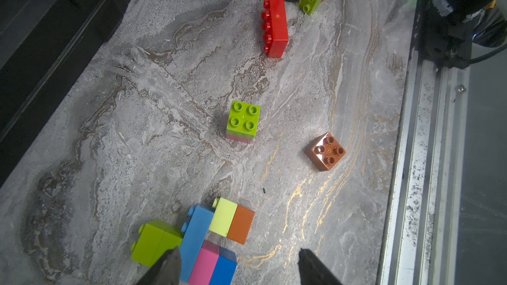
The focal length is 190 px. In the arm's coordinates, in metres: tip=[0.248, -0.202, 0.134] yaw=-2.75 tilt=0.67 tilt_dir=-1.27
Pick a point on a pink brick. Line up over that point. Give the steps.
Pink brick: at (208, 255)
Going straight down, the gripper lands at: (232, 228)
Error right in the picture ≈ -0.023 m
Error up in the picture ≈ -0.023 m
Picture right, in the arm's axes = (cos(yaw), sin(yaw)) = (cos(-2.75), sin(-2.75)) = (-0.924, -0.382)
Picture up, in the arm's axes = (-sin(yaw), cos(yaw)) = (0.382, -0.924)
Move = error right * picture right + error up * picture up = -0.023 * (-0.924, -0.382) + (-0.023) * (0.382, -0.924) = (0.012, 0.030) m
New position = tip + move = (0.248, -0.202) + (0.012, 0.030) = (0.260, -0.172) m
Distance to move = sqrt(0.012^2 + 0.030^2) = 0.032 m
Lined up to begin with (within 0.02 m)? 0.032 >= 0.02, so no
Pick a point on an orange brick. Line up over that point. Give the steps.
Orange brick: at (242, 220)
Going straight down, the gripper lands at: (232, 228)
Error right in the picture ≈ 0.010 m
Error up in the picture ≈ 0.007 m
Picture right, in the arm's axes = (cos(yaw), sin(yaw)) = (cos(-2.75), sin(-2.75)) = (-0.924, -0.382)
Picture up, in the arm's axes = (-sin(yaw), cos(yaw)) = (0.382, -0.924)
Move = error right * picture right + error up * picture up = 0.010 * (-0.924, -0.382) + 0.007 * (0.382, -0.924) = (-0.007, -0.010) m
New position = tip + move = (0.248, -0.202) + (-0.007, -0.010) = (0.241, -0.212) m
Distance to move = sqrt((-0.007)^2 + (-0.010)^2) = 0.012 m
Lined up to begin with (within 0.02 m)? 0.012 < 0.02, so yes
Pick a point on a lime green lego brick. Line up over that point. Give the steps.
Lime green lego brick: at (225, 208)
Going straight down, the gripper lands at: (232, 228)
Error right in the picture ≈ -0.007 m
Error up in the picture ≈ 0.018 m
Picture right, in the arm's axes = (cos(yaw), sin(yaw)) = (cos(-2.75), sin(-2.75)) = (-0.924, -0.382)
Picture up, in the arm's axes = (-sin(yaw), cos(yaw)) = (0.382, -0.924)
Move = error right * picture right + error up * picture up = -0.007 * (-0.924, -0.382) + 0.018 * (0.382, -0.924) = (0.013, -0.014) m
New position = tip + move = (0.248, -0.202) + (0.013, -0.014) = (0.261, -0.216) m
Distance to move = sqrt(0.013^2 + (-0.014)^2) = 0.019 m
Lined up to begin with (within 0.02 m)? 0.019 < 0.02, so yes
